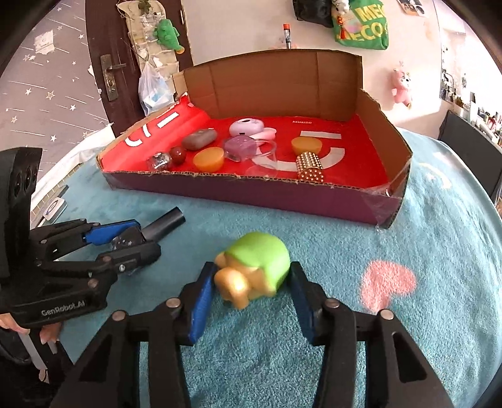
[request] Suppose someone mistakenly exchanged the positions of the studded gold cylinder @ (x=309, y=167) and the orange disc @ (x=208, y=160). Would the studded gold cylinder @ (x=309, y=167) end up on the left or right of the orange disc from this camera's view? Format: JSON
[reply] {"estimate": "left"}
[request] If the arm is centered on the orange disc and needs to be centered on the studded gold cylinder @ (x=309, y=167), does it move left or right in the camera view? Format: JSON
[reply] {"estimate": "right"}
